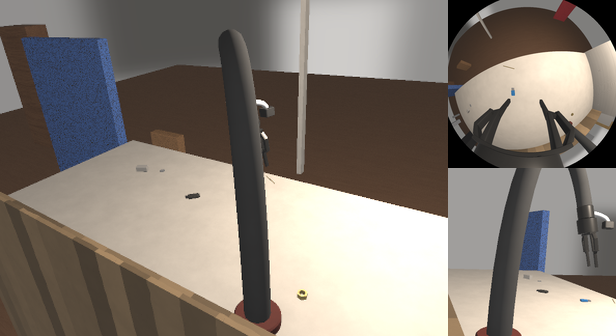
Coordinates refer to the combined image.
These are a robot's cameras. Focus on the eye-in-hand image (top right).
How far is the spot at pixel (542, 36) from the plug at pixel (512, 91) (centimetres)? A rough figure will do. Approximately 138 centimetres.
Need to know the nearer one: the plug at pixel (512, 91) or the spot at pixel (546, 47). The plug at pixel (512, 91), by the look of it.
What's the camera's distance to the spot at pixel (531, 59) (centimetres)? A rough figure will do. I'd estimate 26 centimetres.
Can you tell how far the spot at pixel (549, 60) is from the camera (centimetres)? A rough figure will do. Around 27 centimetres.
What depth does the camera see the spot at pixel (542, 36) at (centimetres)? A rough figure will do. Roughly 95 centimetres from the viewpoint.
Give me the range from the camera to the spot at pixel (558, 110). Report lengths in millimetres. Estimated at 279 millimetres.
